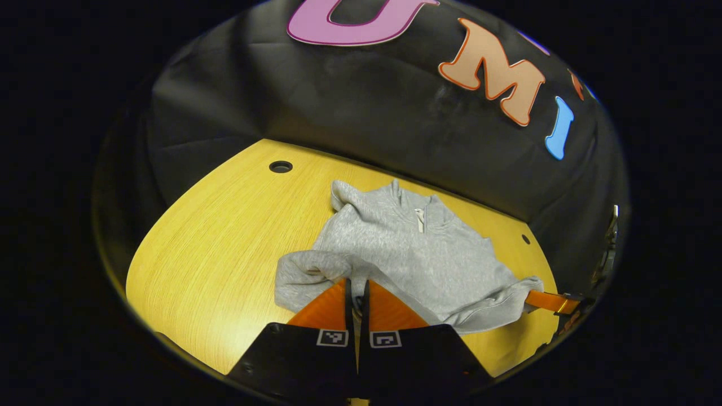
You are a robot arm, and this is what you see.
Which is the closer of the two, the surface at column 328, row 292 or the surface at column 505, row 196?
the surface at column 328, row 292
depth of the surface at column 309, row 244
about 23.5 cm
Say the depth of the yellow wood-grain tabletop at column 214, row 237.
about 18.7 cm
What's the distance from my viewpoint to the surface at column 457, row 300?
about 21.3 cm
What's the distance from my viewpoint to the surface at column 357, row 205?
about 25.1 cm
